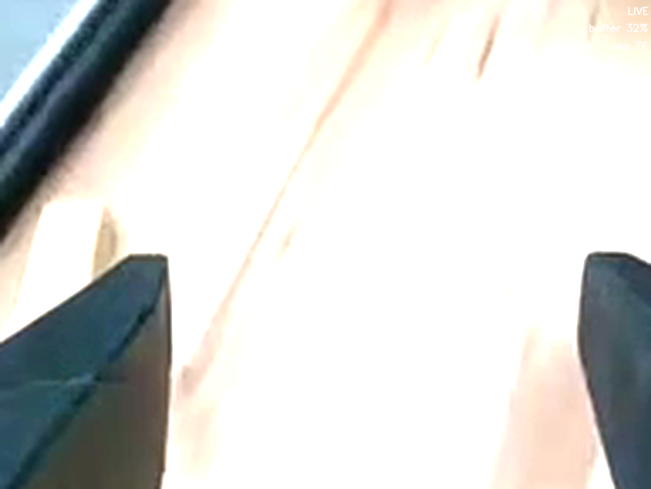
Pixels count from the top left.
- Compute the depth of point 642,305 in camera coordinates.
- about 94 millimeters
